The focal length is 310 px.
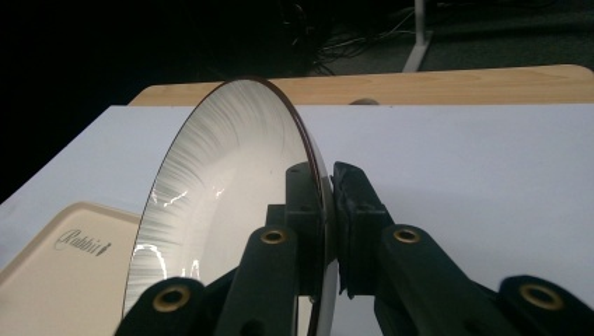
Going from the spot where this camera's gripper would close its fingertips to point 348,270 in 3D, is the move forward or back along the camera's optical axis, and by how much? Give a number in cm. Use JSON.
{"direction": "back", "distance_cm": 3.3}

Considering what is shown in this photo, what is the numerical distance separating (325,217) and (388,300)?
0.025 meters

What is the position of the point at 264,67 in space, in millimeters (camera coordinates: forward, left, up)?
(1653, 176, 543)

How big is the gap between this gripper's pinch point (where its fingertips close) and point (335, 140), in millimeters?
260

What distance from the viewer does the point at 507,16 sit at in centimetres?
155.7

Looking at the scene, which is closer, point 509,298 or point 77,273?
point 509,298

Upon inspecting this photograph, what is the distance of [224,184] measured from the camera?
8.19 inches

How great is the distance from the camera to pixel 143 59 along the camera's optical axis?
1.193m

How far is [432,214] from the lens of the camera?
0.267 m

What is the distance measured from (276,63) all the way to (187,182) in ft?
5.092

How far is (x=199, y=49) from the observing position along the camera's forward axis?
142.2cm

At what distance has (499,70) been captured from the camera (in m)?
0.385

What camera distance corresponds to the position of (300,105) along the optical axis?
43.7 centimetres

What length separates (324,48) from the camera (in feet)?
6.221

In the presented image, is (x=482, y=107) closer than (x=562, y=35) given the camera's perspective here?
Yes

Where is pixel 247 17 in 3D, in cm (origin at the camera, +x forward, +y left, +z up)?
(147.0, 23.8, 72.9)

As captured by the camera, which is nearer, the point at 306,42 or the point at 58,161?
the point at 58,161

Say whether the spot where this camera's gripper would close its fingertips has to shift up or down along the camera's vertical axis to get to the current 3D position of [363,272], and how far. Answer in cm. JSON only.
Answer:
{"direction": "down", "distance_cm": 2.0}

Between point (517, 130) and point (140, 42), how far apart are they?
129.0cm

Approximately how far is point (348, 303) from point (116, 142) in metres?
0.493

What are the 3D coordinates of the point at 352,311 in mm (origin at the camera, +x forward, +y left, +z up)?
(236, -43, -112)

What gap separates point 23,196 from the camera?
510 mm

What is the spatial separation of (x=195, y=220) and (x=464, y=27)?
6.120 feet

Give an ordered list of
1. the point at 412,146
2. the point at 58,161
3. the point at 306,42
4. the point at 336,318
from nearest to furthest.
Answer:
the point at 336,318 < the point at 412,146 < the point at 58,161 < the point at 306,42

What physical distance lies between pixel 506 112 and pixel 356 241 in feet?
1.056

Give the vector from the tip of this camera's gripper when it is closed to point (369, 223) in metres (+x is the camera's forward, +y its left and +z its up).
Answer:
(-0.035, -0.010, -0.007)

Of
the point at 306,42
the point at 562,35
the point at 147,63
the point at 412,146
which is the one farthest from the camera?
the point at 306,42
